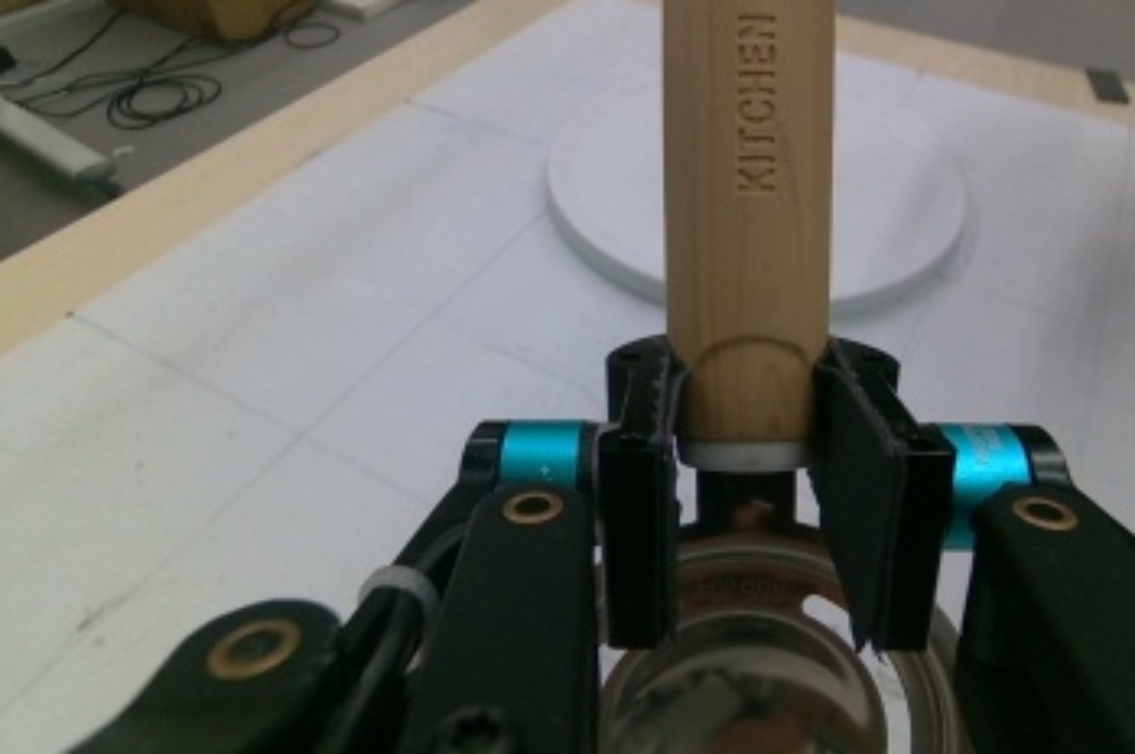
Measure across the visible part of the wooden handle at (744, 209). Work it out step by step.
Actual size: about 2.0 cm
Endpoints: (668, 209), (827, 209)
Size in pixels = 827 - 668 = 159 px
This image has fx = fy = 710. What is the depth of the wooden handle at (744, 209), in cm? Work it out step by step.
Distance = focal length * actual size / size in pixels = 710 * 2.0 / 159 = 8.9 cm
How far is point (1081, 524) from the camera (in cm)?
6.5
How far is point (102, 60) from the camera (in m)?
1.709
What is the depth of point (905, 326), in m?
0.300
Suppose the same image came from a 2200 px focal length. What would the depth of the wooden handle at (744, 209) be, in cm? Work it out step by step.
Distance = focal length * actual size / size in pixels = 2200 * 2.0 / 159 = 27.7 cm
